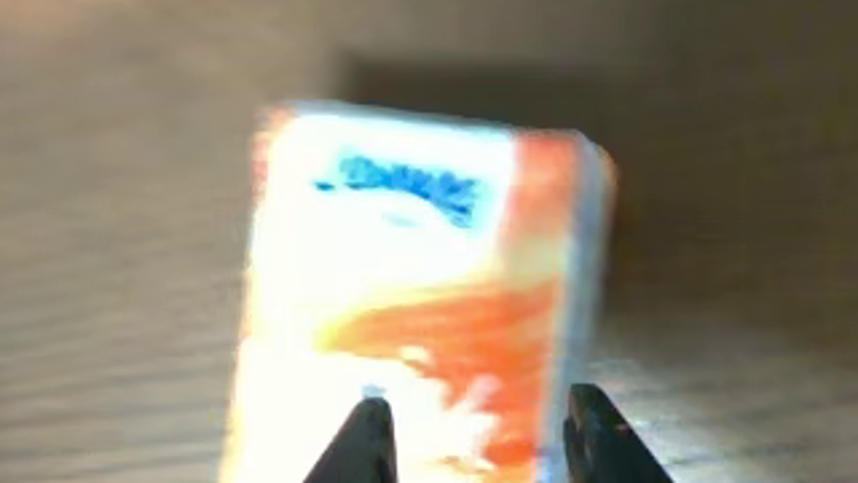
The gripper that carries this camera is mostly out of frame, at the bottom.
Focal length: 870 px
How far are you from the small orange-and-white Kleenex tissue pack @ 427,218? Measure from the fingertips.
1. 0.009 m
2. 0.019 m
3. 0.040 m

3

